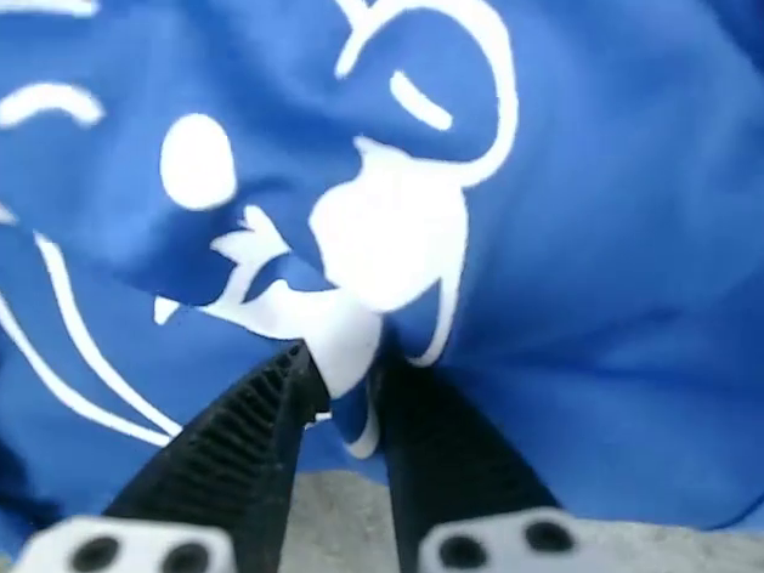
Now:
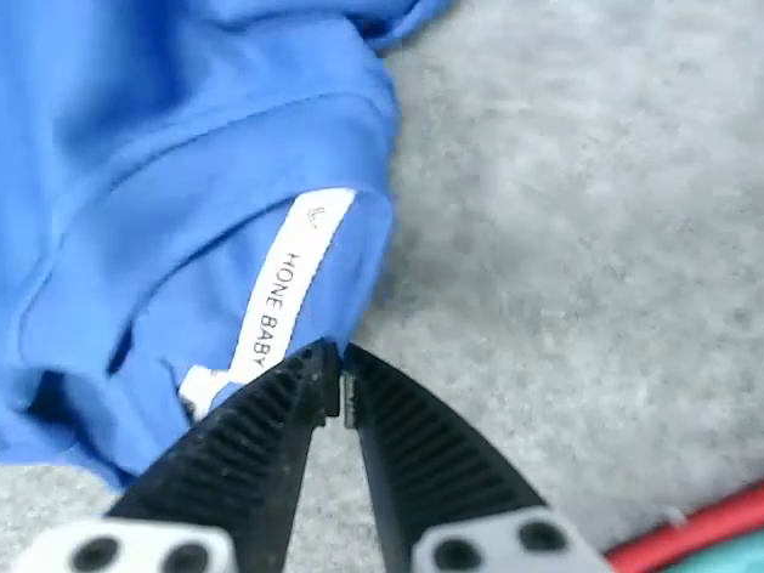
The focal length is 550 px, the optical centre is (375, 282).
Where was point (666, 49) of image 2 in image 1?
out of view
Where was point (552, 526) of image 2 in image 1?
on the gripper
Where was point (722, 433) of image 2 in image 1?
out of view
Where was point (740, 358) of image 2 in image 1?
out of view
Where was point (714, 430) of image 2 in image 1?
out of view
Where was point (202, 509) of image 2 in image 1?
on the gripper
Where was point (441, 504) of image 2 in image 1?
on the gripper
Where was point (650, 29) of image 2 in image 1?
out of view
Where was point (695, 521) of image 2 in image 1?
out of view
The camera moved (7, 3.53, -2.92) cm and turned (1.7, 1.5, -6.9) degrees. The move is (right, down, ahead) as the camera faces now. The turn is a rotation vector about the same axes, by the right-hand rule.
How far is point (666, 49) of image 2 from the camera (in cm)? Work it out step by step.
In image 1: out of view, so can't triangulate
Depth ≈ 12.2 cm
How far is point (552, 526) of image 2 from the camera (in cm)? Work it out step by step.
In image 1: it moves with the camera, so can't triangulate
Depth ≈ 7.8 cm
